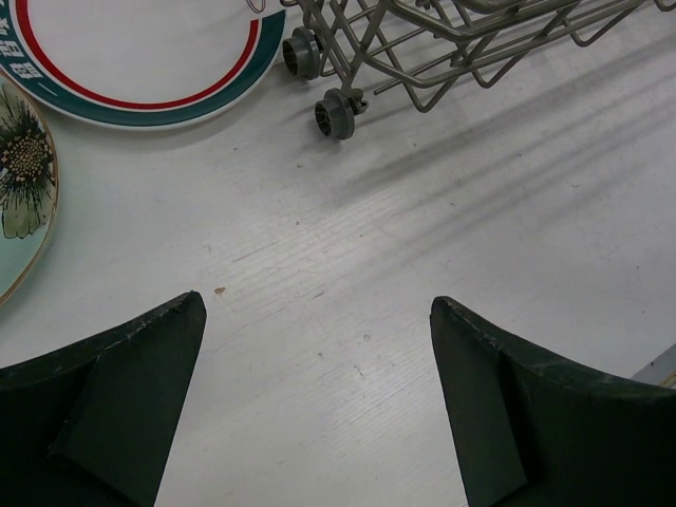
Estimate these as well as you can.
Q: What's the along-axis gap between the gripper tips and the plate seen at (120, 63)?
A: 0.202 m along the approach axis.
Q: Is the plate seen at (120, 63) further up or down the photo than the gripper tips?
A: The plate seen at (120, 63) is further up in the photo.
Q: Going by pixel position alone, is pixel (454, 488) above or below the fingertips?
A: Pixel (454, 488) appears below the fingertips in the image.
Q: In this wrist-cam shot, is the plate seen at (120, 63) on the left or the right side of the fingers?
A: I'm going with left.
